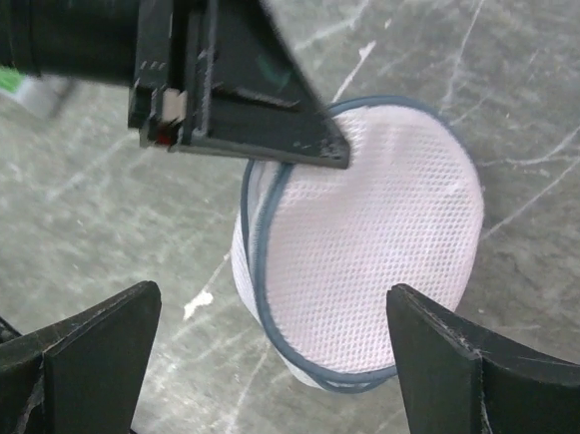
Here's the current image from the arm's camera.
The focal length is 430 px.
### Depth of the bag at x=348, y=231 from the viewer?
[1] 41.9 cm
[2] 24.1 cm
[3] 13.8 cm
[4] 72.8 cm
2

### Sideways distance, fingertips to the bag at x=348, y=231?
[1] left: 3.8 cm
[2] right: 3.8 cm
2

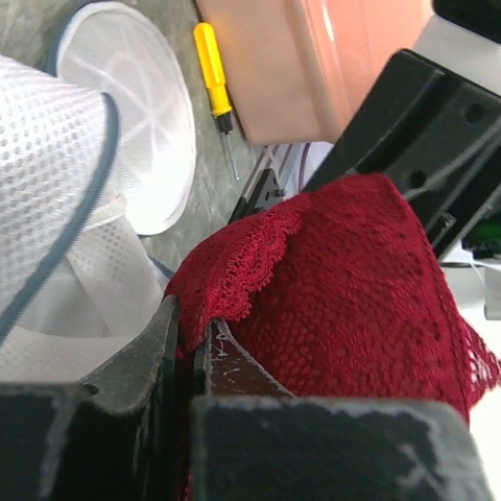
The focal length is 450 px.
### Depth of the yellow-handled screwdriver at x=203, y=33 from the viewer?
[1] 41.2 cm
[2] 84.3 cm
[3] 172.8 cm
1

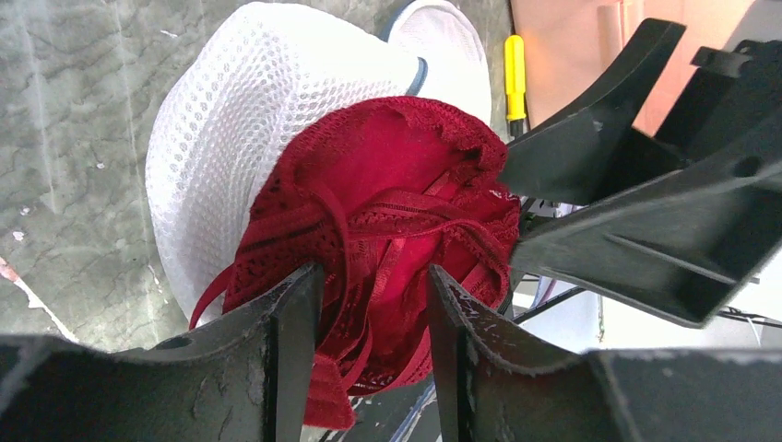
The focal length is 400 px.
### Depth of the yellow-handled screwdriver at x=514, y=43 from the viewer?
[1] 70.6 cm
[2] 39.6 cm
2

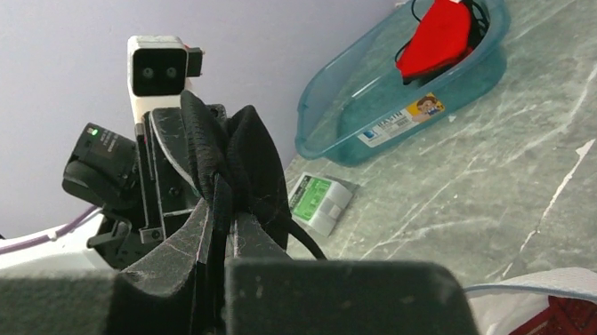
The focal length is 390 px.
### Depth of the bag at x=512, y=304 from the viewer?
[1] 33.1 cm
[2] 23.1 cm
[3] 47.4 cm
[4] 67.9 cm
1

